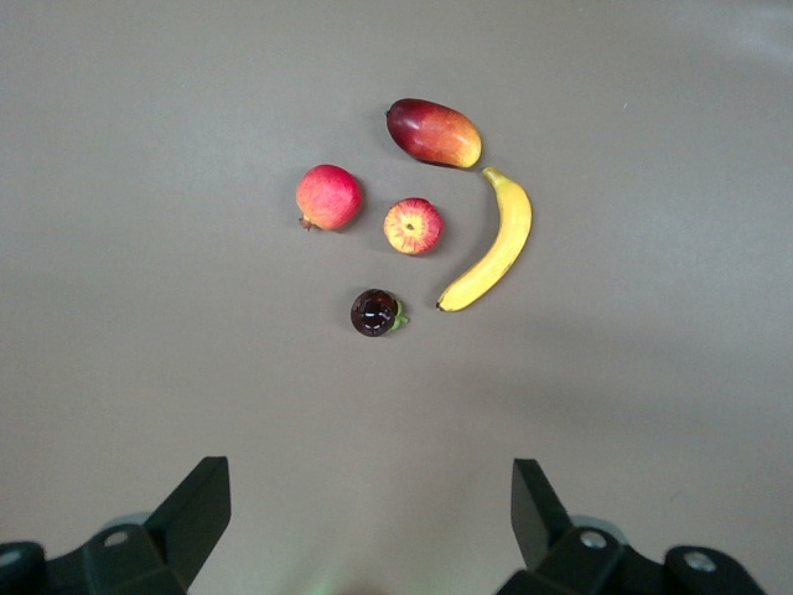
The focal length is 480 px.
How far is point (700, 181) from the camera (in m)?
0.60
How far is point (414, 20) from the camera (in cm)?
59.7
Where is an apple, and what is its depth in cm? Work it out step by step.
Location: (413, 226)
Edges: (393, 206), (433, 247)
Size in the image = sqrt((433 - 393)**2 + (247 - 206)**2) = 57 px
Actual size ~ 6.8 cm
Distance from the camera = focal length * actual size / size in the image = 480 * 6.8 / 57 = 57.3 cm
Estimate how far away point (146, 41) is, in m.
0.63
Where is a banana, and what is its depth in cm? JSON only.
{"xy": [495, 246], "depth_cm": 60.0}
